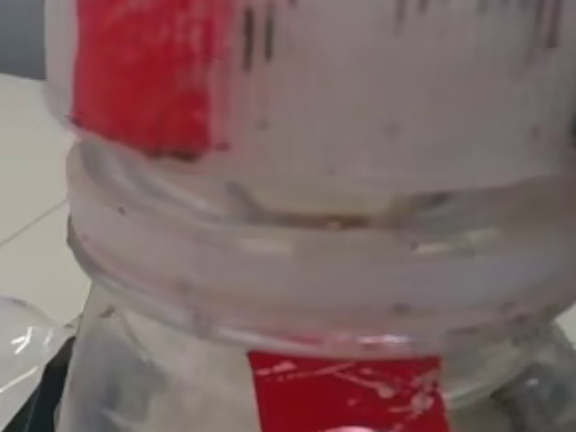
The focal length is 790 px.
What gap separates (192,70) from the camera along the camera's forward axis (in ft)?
0.204

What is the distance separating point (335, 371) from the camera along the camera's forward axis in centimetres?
5.9

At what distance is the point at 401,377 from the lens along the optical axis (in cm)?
6.0

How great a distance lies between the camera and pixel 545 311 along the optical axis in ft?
0.209

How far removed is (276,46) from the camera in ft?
0.200
